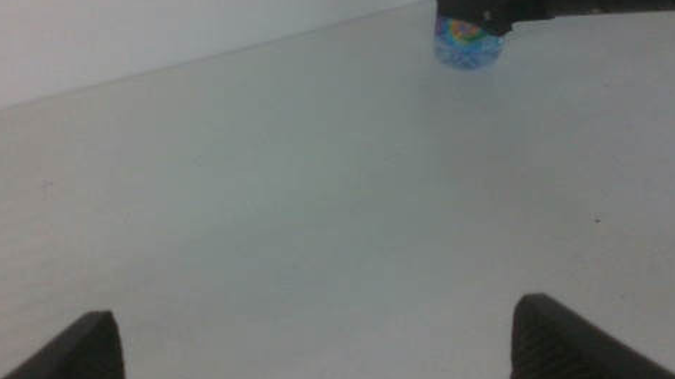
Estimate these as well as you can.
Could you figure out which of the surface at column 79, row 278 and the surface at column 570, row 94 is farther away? The surface at column 570, row 94
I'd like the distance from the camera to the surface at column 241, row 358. Approximately 396mm
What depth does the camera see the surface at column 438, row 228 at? Approximately 483mm
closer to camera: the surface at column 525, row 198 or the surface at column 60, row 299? The surface at column 60, row 299
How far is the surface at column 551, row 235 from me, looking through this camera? Approximately 479mm
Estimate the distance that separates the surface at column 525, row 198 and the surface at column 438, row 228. Approximately 77mm
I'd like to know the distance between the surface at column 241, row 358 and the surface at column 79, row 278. Approximately 134mm
